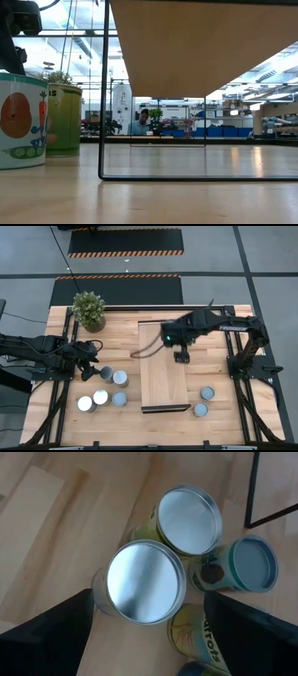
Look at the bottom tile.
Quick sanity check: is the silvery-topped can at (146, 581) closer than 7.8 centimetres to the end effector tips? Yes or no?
Yes.

